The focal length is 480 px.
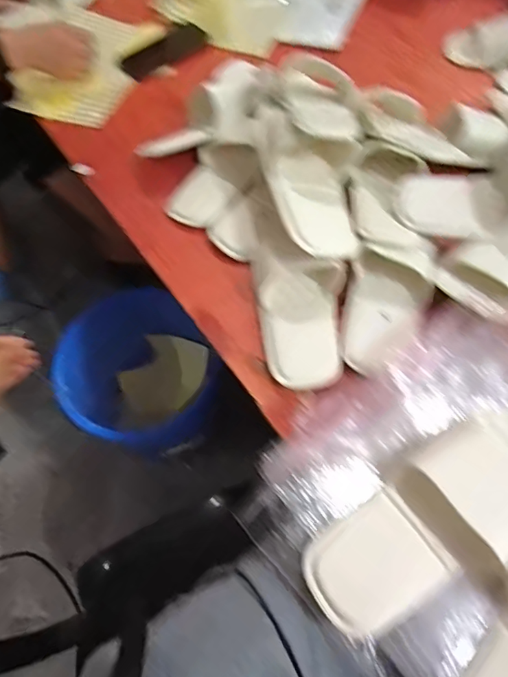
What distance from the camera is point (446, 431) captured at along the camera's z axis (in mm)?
484

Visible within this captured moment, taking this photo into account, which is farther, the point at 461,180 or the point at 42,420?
the point at 42,420

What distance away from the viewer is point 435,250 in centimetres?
56.5

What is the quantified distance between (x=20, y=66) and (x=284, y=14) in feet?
1.539

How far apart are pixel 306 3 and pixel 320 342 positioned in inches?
27.84

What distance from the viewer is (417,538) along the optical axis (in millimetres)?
446

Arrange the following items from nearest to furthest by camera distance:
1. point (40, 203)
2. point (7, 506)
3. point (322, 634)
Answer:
point (322, 634), point (7, 506), point (40, 203)

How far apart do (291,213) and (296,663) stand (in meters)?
0.444

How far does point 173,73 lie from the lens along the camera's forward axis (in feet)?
2.726

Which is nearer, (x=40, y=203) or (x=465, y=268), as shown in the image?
(x=465, y=268)

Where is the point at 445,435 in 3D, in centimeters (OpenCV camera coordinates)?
(19.1, 9.7, 48.3)

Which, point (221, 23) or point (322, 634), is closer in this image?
point (322, 634)

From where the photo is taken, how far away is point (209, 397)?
0.904m

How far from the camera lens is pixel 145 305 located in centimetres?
97.6

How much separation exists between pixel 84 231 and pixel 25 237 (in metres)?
0.170

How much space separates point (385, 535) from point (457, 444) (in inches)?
4.53

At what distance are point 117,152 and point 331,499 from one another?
592 mm

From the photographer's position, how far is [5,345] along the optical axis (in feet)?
1.911

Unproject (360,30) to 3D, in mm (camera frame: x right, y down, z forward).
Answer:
(190, -549, 860)

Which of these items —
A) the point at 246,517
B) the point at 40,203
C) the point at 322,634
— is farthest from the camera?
the point at 40,203

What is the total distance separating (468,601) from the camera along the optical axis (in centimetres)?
42.2

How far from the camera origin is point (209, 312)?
59.4 cm

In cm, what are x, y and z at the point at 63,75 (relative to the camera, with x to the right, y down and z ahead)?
(-32.2, -44.4, 81.6)
